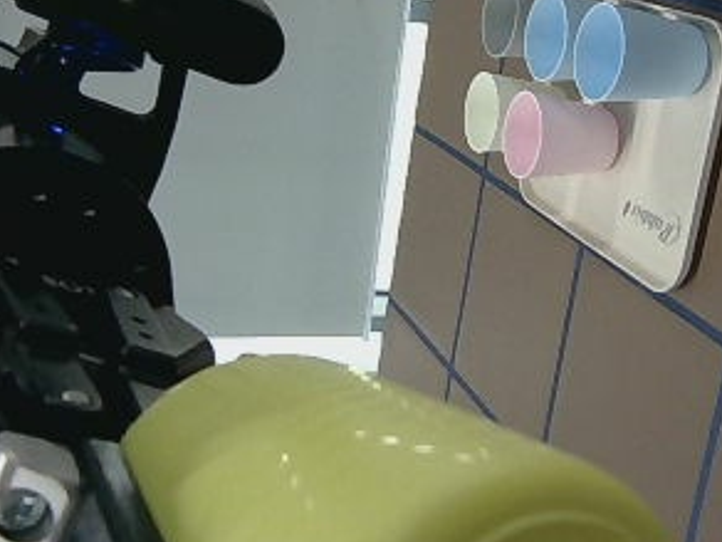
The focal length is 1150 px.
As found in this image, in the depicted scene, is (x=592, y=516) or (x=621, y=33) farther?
(x=621, y=33)

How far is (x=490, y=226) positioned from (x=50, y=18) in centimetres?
98.4

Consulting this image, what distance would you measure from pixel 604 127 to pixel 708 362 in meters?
0.23

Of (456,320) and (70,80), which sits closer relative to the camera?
(70,80)

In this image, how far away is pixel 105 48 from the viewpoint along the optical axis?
292 millimetres

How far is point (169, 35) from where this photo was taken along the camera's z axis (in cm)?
28.7

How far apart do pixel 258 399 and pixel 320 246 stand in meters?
2.41

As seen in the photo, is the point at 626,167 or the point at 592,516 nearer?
the point at 592,516

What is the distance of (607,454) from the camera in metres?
1.01

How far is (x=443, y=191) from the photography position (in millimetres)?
1366

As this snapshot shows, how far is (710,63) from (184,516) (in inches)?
30.38

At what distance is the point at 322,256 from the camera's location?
8.527 ft

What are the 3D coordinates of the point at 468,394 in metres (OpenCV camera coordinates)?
(0.120, 0.137, 1.290)

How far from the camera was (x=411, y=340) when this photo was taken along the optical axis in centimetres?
146.2

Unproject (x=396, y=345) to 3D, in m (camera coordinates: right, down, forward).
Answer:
(0.047, 0.096, 1.511)

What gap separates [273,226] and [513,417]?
1425mm

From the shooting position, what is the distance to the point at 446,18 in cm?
136.7

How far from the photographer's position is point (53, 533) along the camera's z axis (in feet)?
0.61

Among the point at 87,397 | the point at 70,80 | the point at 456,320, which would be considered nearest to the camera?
the point at 87,397

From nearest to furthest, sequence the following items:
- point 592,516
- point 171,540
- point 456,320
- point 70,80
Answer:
point 592,516 < point 171,540 < point 70,80 < point 456,320

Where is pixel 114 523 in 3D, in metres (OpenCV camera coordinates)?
(-0.035, 0.036, 0.170)

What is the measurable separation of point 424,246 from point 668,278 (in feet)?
1.77

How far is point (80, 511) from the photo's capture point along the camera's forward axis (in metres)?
0.18
